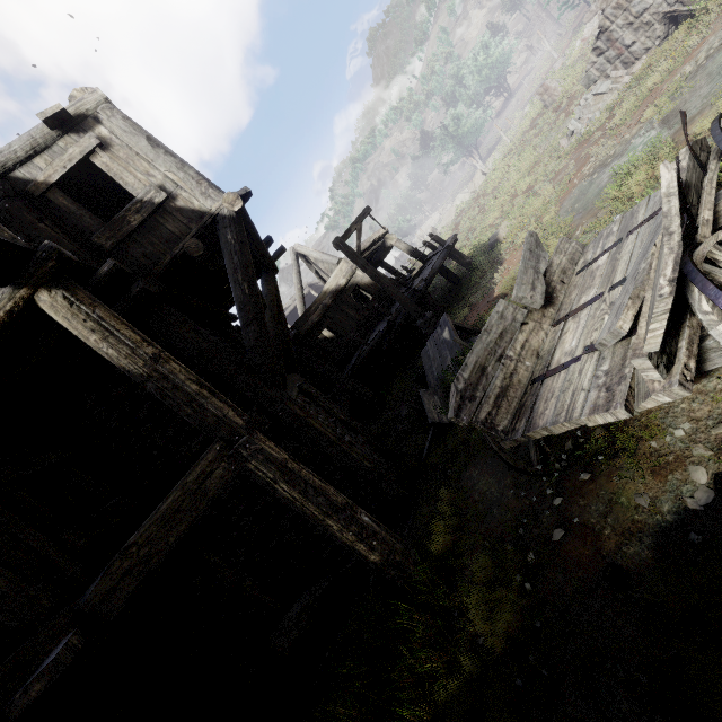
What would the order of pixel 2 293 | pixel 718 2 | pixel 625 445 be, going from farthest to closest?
pixel 718 2
pixel 2 293
pixel 625 445

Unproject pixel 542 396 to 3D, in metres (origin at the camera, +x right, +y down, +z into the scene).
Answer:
(1.55, 0.30, 3.10)

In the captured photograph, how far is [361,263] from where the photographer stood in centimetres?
1089

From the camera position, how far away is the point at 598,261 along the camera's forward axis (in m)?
3.91

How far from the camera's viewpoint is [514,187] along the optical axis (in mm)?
18156

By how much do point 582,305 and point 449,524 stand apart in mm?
2838

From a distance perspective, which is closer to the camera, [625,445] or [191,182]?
[625,445]

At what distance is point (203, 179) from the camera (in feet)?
19.9

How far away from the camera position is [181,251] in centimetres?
607

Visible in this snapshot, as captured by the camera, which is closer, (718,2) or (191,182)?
(191,182)

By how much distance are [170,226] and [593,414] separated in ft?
21.6

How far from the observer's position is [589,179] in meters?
9.50

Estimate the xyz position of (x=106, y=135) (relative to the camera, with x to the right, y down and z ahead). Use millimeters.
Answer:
(-4181, -3699, 5934)

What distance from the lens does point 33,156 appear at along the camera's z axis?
5809 mm

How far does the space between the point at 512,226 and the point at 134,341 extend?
44.7 feet

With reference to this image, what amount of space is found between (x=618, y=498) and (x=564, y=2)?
200 ft

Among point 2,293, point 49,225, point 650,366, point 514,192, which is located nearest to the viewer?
point 650,366

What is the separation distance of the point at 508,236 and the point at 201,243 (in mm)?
11643

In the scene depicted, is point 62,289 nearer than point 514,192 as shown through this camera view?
Yes

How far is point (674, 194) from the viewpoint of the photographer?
2121 millimetres

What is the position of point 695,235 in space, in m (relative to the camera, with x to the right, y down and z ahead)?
(2.41, -0.90, 2.60)

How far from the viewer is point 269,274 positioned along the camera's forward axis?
33.3 ft

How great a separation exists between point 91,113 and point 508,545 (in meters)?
8.49
